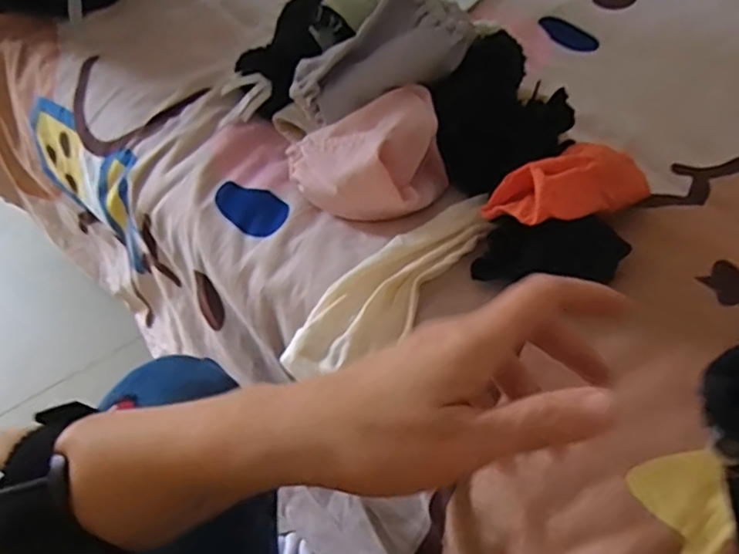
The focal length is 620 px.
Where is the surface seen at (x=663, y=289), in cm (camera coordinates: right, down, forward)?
(18.8, 0.8, 39.6)

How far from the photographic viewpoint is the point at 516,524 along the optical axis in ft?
1.072

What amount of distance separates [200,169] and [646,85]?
40.6 cm

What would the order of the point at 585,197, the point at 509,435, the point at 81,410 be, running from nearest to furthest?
the point at 509,435 < the point at 81,410 < the point at 585,197

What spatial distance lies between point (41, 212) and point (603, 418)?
0.698 metres

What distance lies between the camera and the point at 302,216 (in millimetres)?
449

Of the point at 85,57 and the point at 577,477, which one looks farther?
the point at 85,57

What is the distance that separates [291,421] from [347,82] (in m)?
0.285

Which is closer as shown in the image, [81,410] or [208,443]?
[208,443]

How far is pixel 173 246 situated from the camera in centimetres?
50.1

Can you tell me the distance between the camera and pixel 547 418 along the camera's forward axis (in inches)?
8.90

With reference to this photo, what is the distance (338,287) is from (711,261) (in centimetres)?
25.3

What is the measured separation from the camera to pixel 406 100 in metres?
0.429

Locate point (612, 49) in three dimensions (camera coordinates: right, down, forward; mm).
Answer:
(237, -222, 606)

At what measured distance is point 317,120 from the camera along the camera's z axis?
1.489 feet

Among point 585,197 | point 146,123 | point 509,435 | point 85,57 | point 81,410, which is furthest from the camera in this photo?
point 85,57

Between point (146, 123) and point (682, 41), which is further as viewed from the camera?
point (682, 41)

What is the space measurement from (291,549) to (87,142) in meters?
0.505

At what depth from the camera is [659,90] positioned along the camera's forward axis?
22.26 inches

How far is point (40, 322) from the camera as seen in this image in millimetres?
1289

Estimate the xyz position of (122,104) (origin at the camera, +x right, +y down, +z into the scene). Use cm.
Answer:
(-22.0, -15.3, 55.1)

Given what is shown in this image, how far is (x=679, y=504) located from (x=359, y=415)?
0.194m

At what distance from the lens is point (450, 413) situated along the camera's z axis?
0.227m
